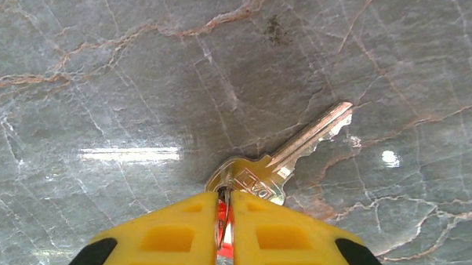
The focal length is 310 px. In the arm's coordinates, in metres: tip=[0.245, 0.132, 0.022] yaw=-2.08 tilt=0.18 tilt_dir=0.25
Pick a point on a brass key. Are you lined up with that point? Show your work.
Brass key: pixel (288, 153)
Spot straight below the gripper: (228, 190)
Gap right in the image ~ 0.019 m
Gap up in the image ~ 0.014 m
Image right, in the arm's axes = (cos(yaw), sin(yaw)) = (cos(-2.08), sin(-2.08)) = (-0.487, -0.873)
Image up, in the arm's axes = (-sin(yaw), cos(yaw)) = (0.873, -0.487)
Move = gap right * image right + gap up * image up = 0.019 * (-0.487, -0.873) + 0.014 * (0.873, -0.487) = (0.003, -0.023) m
Goal = tip + move = (0.245, 0.132) + (0.003, -0.023) = (0.248, 0.109) m
Distance to move = sqrt(0.003**2 + (-0.023)**2) = 0.023 m
Lined up (within 0.02 m)? 0.023 >= 0.02, so no
